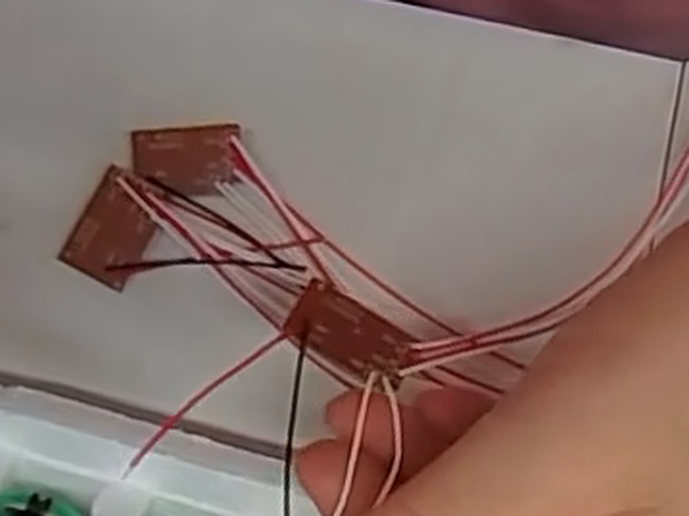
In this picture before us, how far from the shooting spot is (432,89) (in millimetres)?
300

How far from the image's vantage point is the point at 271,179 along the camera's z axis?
291mm

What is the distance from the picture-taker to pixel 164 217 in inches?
11.20

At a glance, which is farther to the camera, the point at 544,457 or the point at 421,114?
the point at 421,114

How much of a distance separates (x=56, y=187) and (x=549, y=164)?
13.3 centimetres

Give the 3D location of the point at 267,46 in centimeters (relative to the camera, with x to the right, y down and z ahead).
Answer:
(-2.1, -5.8, 30.2)

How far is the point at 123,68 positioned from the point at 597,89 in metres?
0.13

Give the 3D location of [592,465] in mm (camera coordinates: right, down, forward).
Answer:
(42, 36, 182)

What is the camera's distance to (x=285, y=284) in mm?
283

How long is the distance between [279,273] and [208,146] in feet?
0.13

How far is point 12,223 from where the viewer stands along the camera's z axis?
29.7 cm

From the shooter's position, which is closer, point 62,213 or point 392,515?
point 392,515

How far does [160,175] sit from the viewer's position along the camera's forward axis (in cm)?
29.3

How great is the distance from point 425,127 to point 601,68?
5.1 cm

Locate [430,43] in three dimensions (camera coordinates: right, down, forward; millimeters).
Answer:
(24, -60, 302)

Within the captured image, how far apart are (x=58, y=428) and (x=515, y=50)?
15.6 centimetres

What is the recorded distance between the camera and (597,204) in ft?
0.94

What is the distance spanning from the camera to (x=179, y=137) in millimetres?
293

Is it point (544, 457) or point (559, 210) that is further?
point (559, 210)

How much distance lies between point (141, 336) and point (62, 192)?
4.5 centimetres

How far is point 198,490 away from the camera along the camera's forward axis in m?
0.25
